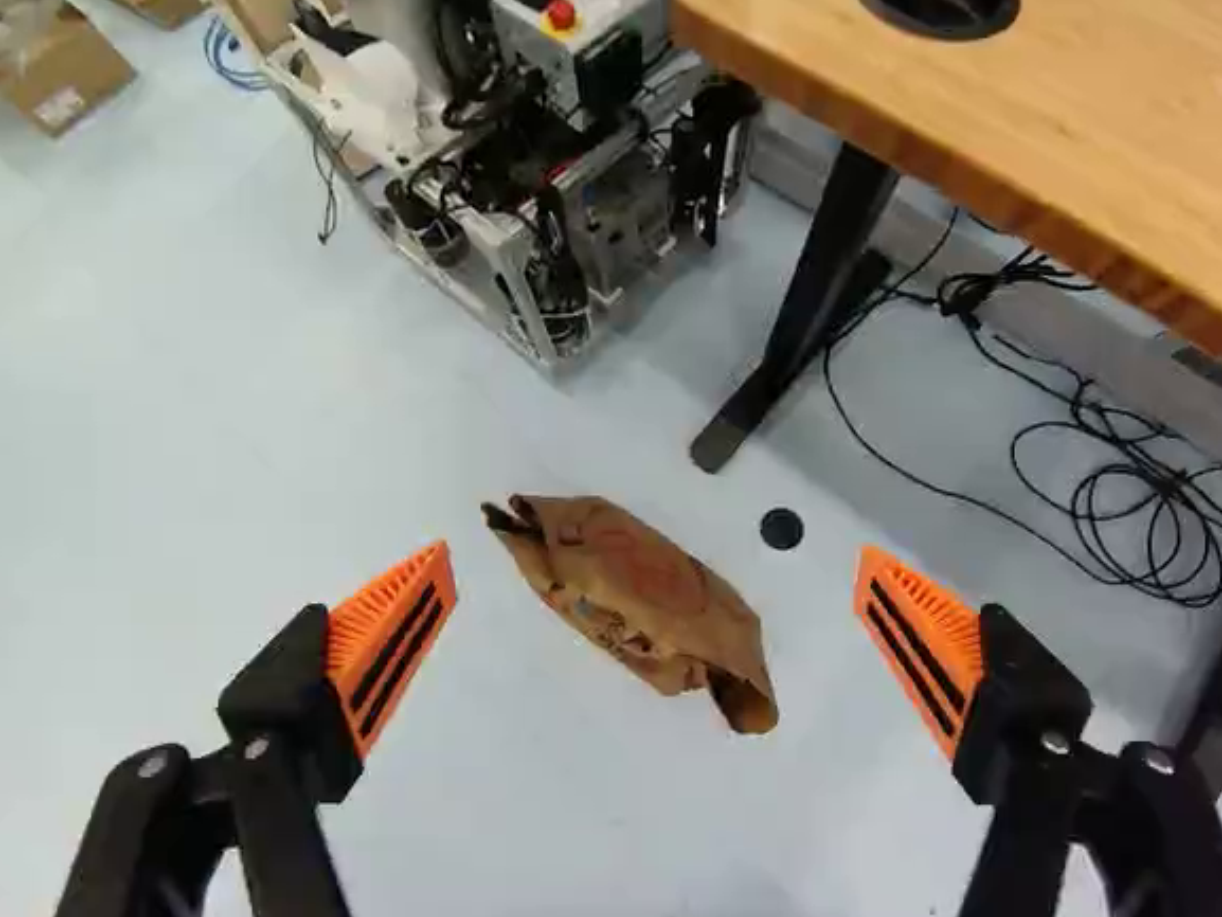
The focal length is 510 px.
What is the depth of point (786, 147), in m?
1.005
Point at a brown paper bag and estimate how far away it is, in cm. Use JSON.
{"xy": [634, 591], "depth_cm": 57.5}
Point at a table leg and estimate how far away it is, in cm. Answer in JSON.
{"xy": [837, 274], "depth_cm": 62.1}
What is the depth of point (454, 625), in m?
0.812
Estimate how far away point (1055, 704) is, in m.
0.111
